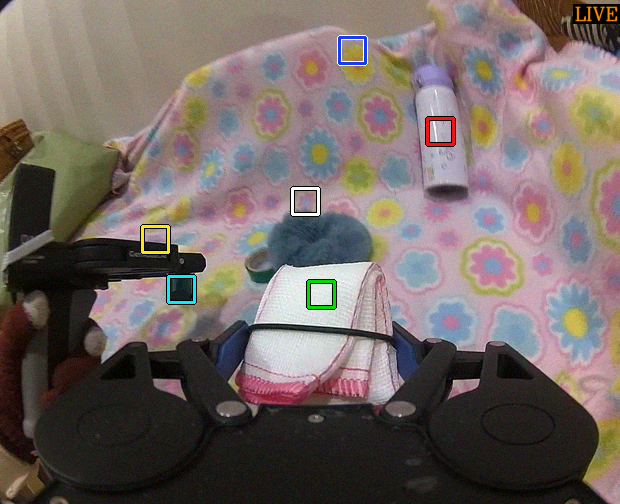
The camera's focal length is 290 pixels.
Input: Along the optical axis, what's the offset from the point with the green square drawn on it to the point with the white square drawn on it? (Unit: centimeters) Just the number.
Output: 30.8
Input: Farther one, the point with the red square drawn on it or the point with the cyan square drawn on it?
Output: point with the red square drawn on it
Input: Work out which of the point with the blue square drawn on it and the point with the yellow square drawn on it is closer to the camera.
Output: point with the blue square drawn on it
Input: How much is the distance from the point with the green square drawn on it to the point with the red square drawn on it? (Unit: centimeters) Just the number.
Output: 32.2
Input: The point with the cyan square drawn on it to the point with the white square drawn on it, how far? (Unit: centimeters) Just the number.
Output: 25.7
